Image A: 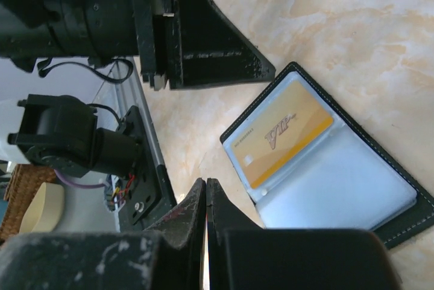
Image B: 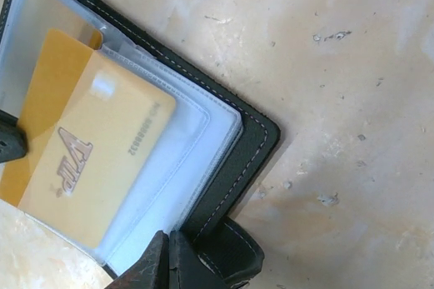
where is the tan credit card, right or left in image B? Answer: left
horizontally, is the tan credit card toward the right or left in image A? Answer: right
